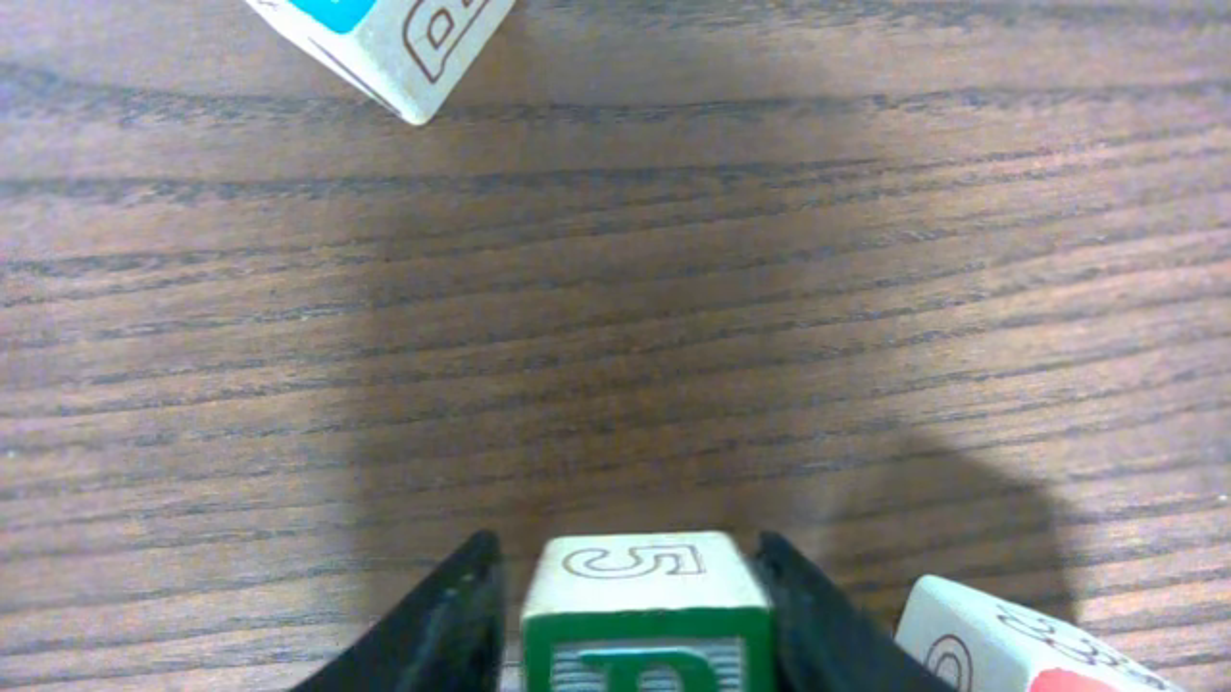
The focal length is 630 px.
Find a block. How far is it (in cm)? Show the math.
Position in the image: (647, 616)
Endpoints: (524, 612), (772, 612)
Span in the image = 772 - 524 = 248 px
Actual span: about 2.9 cm
Distance = focal length * actual span / span in the image = 630 * 2.9 / 248 = 7.4 cm
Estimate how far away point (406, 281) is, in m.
0.10
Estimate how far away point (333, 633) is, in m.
0.10
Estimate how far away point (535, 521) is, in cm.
10.3
